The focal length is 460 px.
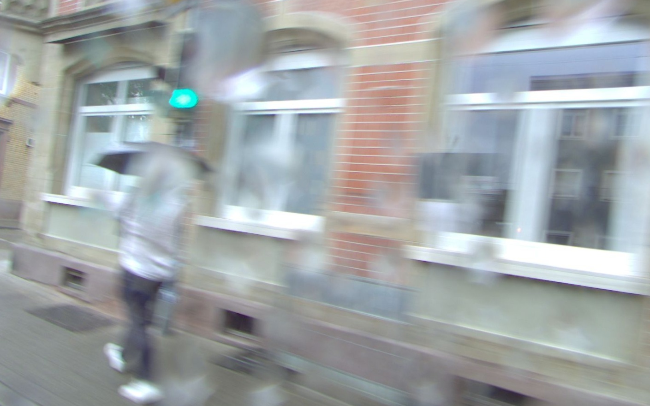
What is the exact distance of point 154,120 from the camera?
5909 mm

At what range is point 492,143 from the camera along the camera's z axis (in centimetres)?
678

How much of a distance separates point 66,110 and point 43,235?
1.86 meters

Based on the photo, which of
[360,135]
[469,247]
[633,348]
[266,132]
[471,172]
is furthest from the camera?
[471,172]

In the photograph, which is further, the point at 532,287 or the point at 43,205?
the point at 43,205

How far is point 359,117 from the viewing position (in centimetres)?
435

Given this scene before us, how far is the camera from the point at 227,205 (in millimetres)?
5590

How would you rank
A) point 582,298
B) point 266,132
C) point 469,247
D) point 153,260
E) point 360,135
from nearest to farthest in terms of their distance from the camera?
point 582,298 → point 153,260 → point 469,247 → point 360,135 → point 266,132

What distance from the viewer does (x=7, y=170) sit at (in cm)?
2014

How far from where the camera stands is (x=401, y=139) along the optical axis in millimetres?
4051

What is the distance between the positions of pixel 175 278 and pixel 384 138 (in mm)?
2148

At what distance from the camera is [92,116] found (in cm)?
727

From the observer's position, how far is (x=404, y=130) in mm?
4080

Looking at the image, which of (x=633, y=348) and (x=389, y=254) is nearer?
(x=633, y=348)

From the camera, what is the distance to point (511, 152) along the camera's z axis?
26.7 feet

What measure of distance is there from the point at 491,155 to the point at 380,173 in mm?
3342

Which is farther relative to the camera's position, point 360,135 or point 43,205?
point 43,205

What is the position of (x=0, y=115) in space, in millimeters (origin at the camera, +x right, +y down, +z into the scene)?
(-13136, -3365, 19806)

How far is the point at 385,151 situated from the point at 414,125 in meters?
0.33

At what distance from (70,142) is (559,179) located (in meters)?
7.94

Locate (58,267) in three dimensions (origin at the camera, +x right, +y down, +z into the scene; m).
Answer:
(-3.74, 0.89, 6.67)

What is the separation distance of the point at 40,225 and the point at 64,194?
0.55 m

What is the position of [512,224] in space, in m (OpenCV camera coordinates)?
(1.88, 0.21, 4.44)
